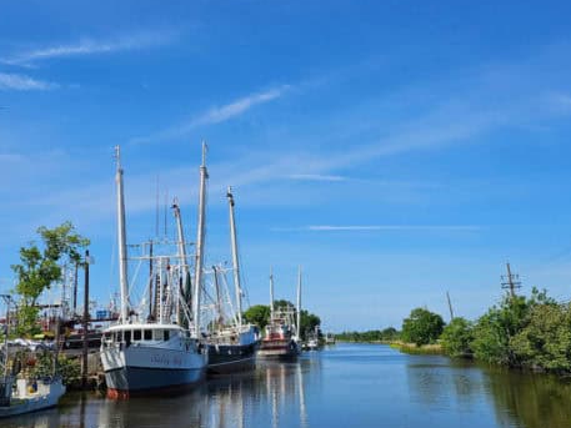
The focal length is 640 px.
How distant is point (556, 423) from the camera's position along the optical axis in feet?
97.2

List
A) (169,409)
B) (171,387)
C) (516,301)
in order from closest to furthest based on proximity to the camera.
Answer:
(169,409) → (171,387) → (516,301)

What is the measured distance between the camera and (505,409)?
3534 centimetres

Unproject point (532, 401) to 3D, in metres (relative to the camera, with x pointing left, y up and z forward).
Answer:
(-14.49, -11.04, 38.80)

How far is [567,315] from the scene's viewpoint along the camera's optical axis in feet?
161

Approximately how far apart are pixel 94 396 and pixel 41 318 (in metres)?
28.6

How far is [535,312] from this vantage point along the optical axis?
59629mm

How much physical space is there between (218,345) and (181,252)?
1130 centimetres

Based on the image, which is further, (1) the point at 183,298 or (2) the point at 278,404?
(1) the point at 183,298

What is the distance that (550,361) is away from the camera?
173 ft

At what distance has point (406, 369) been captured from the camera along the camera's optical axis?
75628mm

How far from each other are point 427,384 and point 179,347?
20861 mm

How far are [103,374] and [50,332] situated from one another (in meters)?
17.7

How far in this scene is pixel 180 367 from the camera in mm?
46742

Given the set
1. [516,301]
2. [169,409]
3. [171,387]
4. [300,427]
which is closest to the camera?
[300,427]

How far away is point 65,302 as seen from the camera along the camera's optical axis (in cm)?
6763

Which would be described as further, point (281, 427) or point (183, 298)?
point (183, 298)

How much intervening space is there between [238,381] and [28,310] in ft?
80.2

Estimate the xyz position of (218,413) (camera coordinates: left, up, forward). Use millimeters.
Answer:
(3823, -11219, 35653)

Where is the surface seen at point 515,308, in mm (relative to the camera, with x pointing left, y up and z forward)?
(-23239, -9658, 66681)

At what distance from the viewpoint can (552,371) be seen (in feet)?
190

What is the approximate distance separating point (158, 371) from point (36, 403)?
10659 millimetres

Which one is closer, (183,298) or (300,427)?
(300,427)
